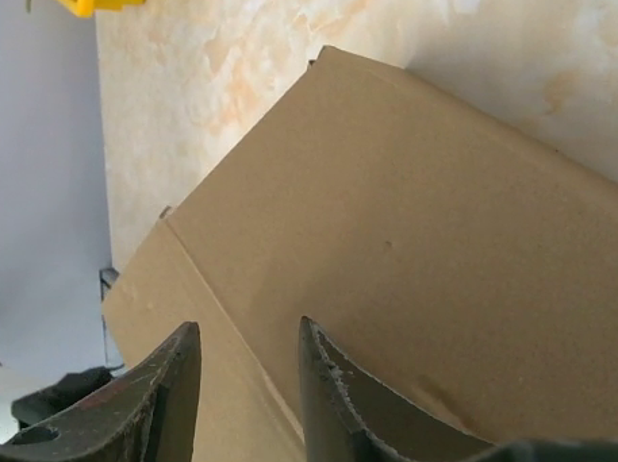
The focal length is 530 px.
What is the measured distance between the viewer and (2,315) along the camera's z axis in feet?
2.19

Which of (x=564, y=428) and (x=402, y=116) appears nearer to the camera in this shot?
(x=564, y=428)

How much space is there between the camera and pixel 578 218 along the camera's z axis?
0.457 feet

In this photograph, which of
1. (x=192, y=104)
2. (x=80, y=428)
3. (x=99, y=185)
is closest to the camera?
(x=80, y=428)

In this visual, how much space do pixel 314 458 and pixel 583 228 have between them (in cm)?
8.7

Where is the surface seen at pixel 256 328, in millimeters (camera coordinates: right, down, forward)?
(-17, 31, 165)

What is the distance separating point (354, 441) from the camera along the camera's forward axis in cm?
7.1

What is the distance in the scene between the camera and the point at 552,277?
135 millimetres

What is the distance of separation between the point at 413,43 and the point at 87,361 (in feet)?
2.26

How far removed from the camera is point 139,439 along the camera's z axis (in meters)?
0.07

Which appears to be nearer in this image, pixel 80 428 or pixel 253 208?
pixel 80 428

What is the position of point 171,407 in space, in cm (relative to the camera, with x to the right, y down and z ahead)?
(-2.4, 3.1, 9.0)

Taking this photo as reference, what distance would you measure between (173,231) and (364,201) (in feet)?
0.26

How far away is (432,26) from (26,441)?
216mm

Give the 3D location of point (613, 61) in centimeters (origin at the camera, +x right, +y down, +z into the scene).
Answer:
(9.3, -5.2, 17.3)

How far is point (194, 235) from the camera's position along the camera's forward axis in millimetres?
197

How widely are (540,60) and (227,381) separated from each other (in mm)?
152

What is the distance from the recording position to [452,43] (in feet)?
0.72

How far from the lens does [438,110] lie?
0.17m

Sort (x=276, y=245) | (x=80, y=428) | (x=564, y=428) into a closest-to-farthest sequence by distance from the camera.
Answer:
1. (x=80, y=428)
2. (x=564, y=428)
3. (x=276, y=245)

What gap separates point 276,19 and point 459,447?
0.29 metres

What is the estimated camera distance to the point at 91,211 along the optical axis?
71.1 centimetres

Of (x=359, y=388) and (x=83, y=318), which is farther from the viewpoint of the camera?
(x=83, y=318)
